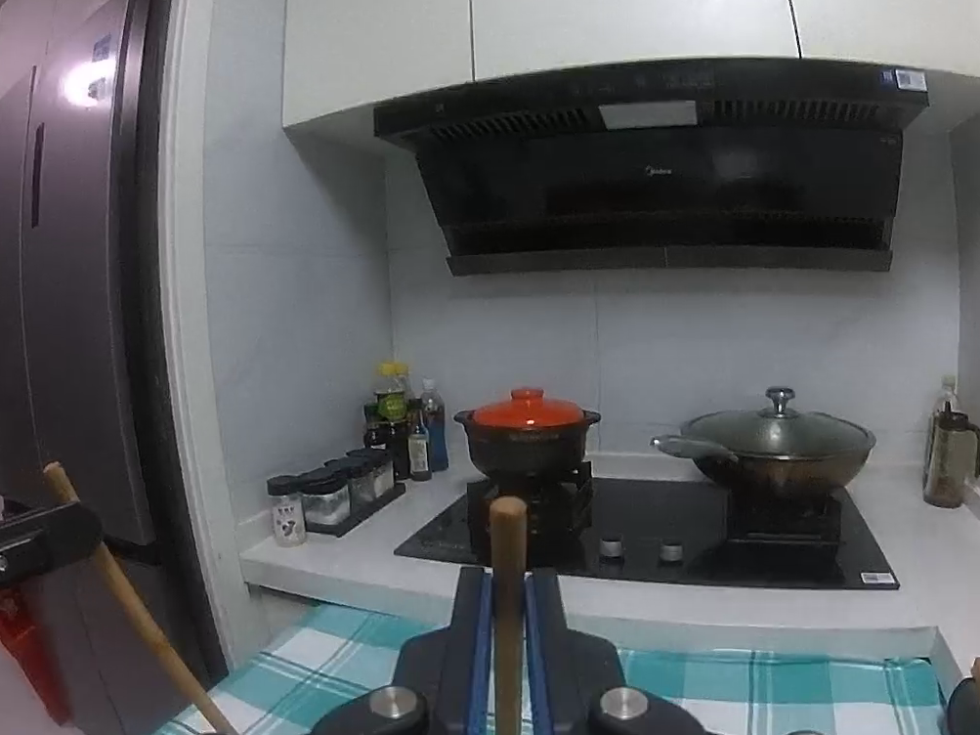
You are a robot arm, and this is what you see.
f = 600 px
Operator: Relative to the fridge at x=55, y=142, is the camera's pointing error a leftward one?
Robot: no
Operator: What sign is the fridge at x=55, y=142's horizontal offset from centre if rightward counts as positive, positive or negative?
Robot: negative
